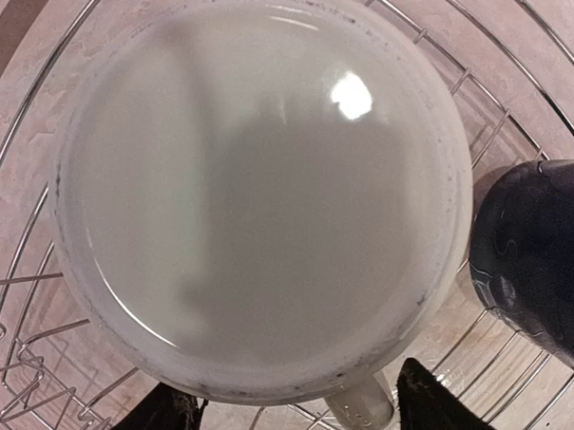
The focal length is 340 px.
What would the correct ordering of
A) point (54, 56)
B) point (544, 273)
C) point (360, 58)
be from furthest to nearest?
point (54, 56) → point (544, 273) → point (360, 58)

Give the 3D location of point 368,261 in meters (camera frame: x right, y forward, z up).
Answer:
(0.017, 0.067, -0.010)

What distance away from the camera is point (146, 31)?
0.210 feet

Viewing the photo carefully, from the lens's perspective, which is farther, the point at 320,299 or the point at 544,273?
the point at 544,273

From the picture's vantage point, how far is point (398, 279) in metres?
0.067

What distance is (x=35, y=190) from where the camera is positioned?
18.3cm

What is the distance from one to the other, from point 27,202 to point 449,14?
30.0 centimetres

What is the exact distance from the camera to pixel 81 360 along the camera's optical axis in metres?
0.196

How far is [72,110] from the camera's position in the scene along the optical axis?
0.221 feet

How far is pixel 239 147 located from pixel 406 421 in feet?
0.294

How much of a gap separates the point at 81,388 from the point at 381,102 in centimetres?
27.2

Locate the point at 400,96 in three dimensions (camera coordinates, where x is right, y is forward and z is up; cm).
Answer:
(2.3, 6.3, 2.4)

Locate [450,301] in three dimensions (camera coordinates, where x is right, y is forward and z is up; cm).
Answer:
(9.7, 17.9, -5.1)

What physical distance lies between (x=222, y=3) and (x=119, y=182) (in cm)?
4.6

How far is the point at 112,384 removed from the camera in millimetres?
197

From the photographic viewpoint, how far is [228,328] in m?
0.069

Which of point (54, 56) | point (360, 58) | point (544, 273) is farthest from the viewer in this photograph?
point (54, 56)

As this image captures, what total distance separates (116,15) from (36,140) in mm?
98

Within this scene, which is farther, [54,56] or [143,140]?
[54,56]

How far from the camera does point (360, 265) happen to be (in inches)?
2.65

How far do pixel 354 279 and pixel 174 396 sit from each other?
0.057 m

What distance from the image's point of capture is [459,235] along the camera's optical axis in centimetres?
6.5
